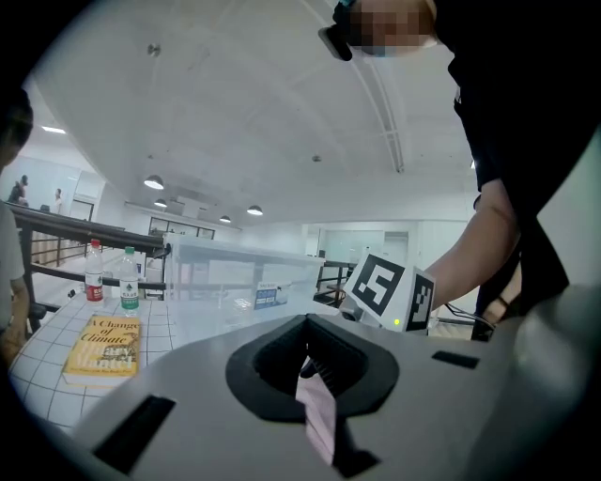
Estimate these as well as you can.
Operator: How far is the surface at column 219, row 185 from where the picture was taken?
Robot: about 490.2cm
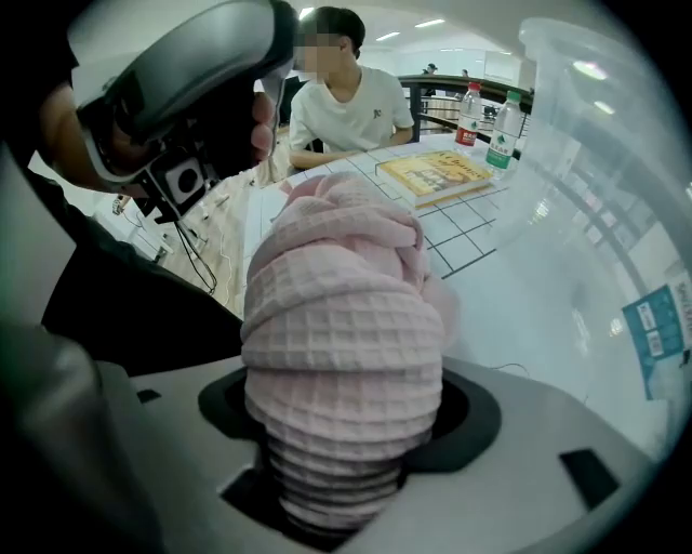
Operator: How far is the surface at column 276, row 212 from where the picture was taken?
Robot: about 33.7cm
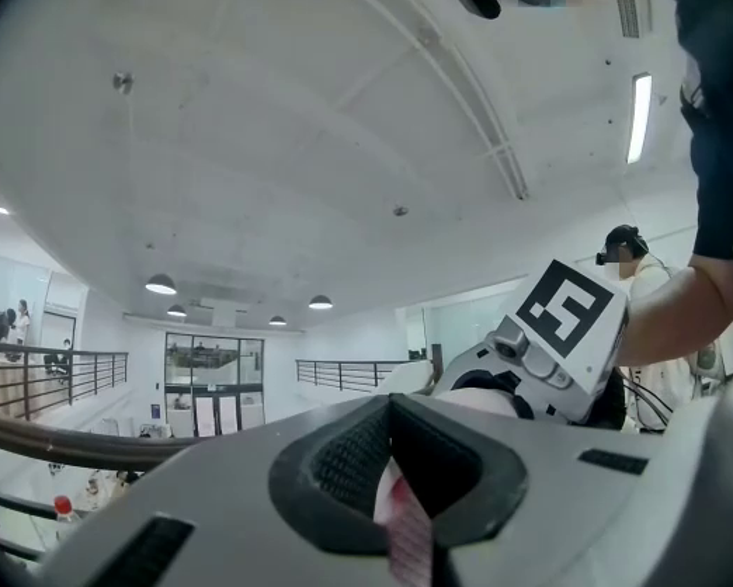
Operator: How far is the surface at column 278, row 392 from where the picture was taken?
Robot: about 663.7cm
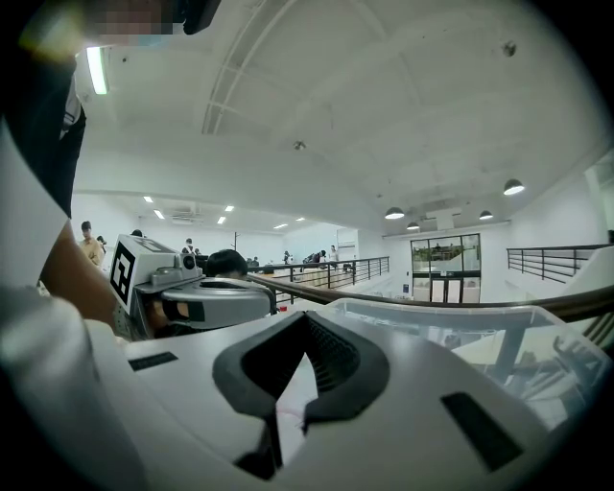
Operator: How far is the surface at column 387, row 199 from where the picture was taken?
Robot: about 500.8cm
